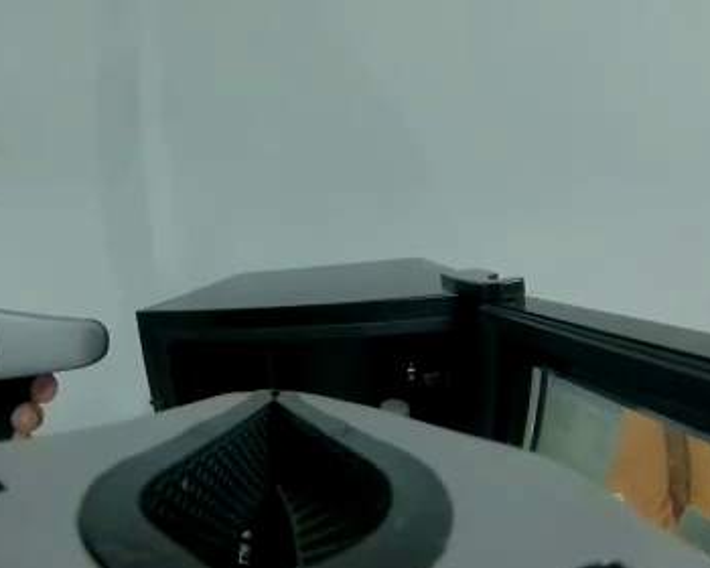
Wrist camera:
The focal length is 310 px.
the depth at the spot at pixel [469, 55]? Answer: approx. 53.8 centimetres
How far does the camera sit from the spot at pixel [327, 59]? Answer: approx. 54.0 centimetres
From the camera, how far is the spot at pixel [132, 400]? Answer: approx. 60.6 centimetres
